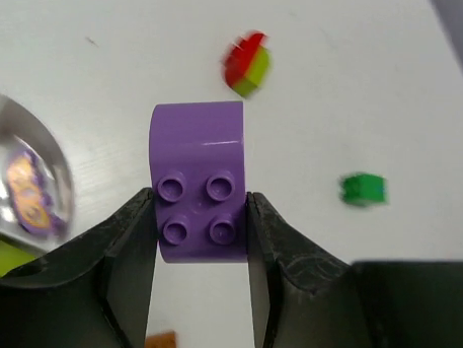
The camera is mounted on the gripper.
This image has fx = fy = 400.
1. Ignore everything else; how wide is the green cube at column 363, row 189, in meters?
0.048 meters
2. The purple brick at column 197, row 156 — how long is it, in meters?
0.056 meters
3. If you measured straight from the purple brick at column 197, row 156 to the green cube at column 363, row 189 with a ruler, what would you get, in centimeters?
36.9 centimeters
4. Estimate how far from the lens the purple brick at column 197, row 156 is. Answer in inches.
5.1 inches
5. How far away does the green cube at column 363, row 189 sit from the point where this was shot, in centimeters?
45.3 centimeters
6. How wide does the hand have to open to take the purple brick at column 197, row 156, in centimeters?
3.1 centimeters
